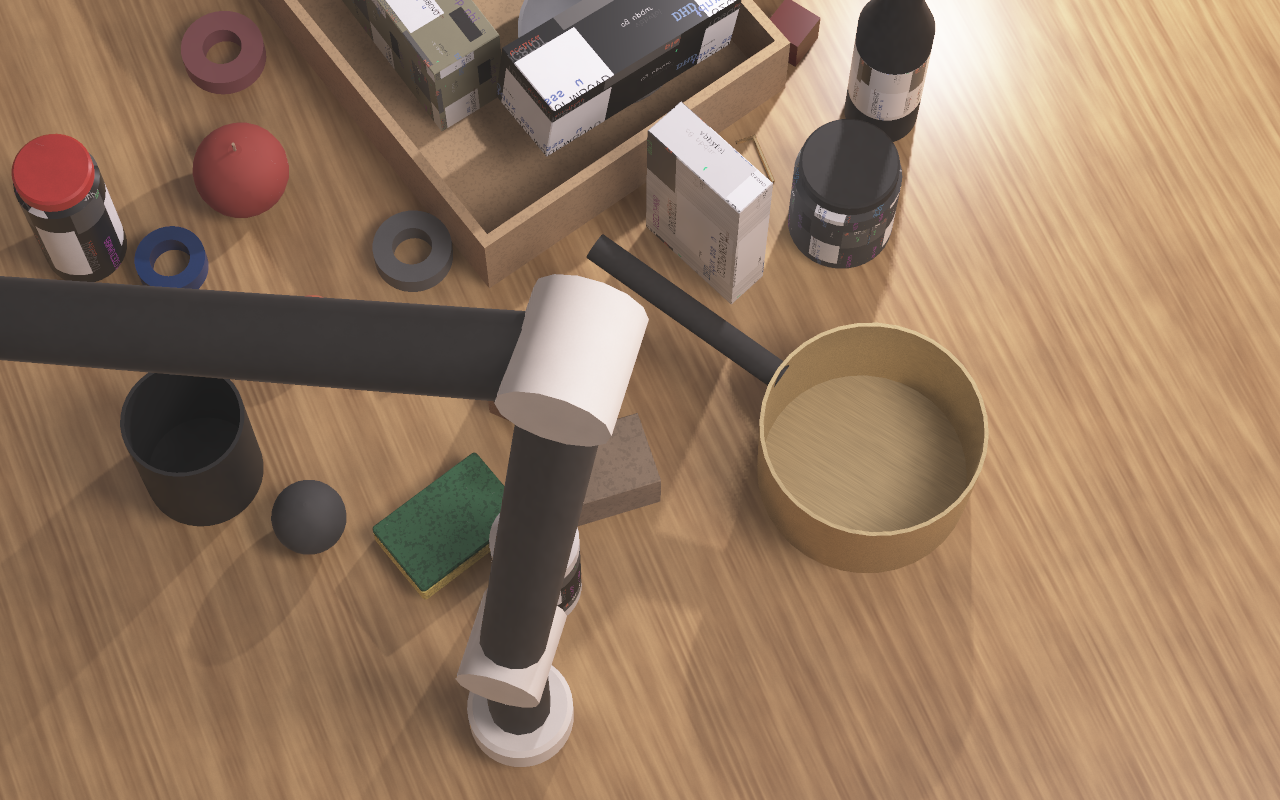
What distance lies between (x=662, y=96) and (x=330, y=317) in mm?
877

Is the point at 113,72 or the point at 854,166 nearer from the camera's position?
the point at 854,166

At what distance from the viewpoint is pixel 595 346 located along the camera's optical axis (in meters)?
1.268

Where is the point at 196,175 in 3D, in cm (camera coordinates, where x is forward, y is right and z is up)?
(208.3, -35.0, 17.7)

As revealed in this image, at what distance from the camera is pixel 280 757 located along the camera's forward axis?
1960 mm

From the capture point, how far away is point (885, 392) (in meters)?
2.066

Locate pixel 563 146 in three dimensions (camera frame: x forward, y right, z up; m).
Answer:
(2.147, -0.062, 0.206)

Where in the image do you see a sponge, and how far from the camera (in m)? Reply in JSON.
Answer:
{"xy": [443, 526], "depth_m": 2.001}

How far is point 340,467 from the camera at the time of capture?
6.712 ft

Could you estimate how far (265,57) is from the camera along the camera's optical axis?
2176 millimetres

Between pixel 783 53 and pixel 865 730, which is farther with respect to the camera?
pixel 783 53

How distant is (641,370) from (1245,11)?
0.599m

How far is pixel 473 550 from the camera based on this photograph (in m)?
1.994

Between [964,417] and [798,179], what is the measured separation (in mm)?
223

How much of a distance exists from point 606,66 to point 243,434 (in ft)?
1.300

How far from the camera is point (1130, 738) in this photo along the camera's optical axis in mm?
1968

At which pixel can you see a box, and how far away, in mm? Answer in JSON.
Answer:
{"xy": [707, 202], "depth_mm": 1979}

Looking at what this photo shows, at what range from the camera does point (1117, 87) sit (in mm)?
2173

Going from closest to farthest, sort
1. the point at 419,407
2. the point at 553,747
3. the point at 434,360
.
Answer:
the point at 434,360 < the point at 553,747 < the point at 419,407
